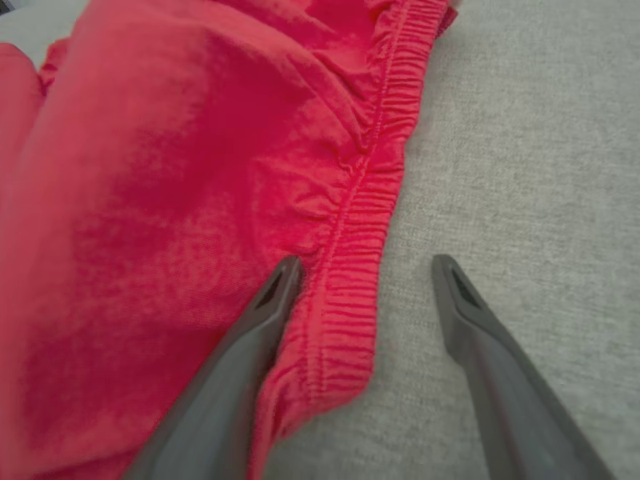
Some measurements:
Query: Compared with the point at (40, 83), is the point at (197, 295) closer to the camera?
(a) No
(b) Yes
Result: b
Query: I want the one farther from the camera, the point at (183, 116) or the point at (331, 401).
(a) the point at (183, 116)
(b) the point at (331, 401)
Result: a
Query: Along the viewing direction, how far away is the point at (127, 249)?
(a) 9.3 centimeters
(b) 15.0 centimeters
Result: a
